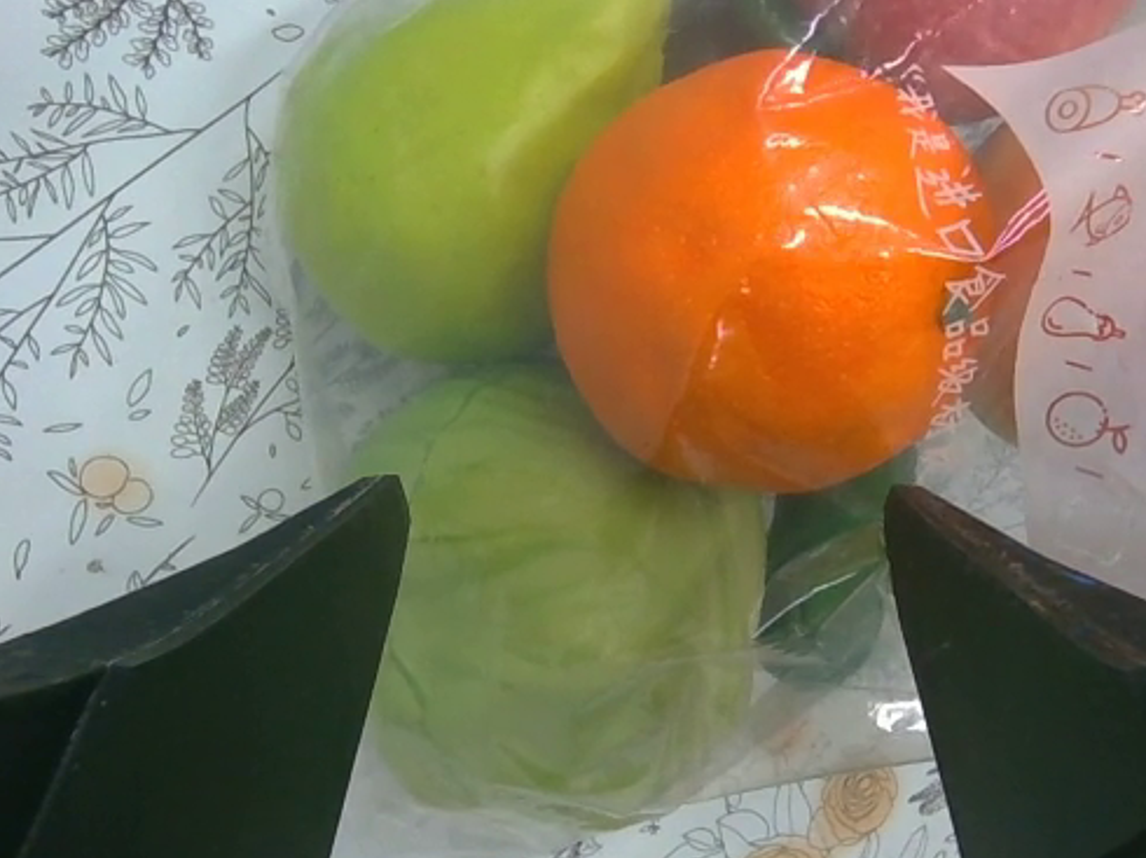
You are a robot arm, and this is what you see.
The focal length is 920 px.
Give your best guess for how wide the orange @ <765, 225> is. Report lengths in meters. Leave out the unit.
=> 0.063
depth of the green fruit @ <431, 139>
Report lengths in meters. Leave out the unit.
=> 0.162
